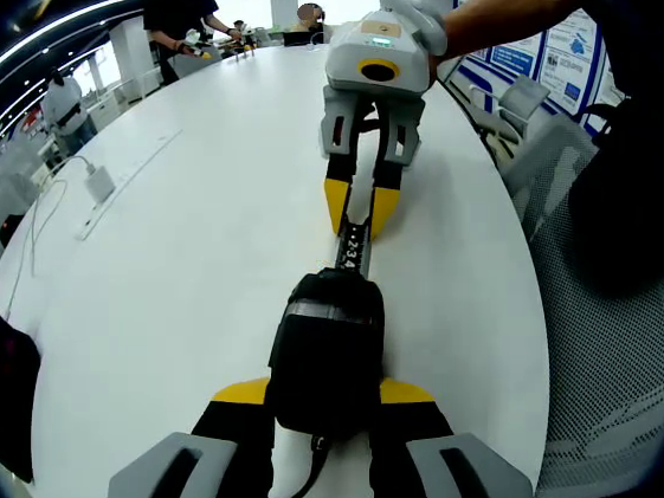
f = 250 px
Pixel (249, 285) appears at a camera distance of 0.202 m.
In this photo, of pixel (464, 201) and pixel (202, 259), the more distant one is pixel (464, 201).
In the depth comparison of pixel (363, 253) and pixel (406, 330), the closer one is pixel (406, 330).
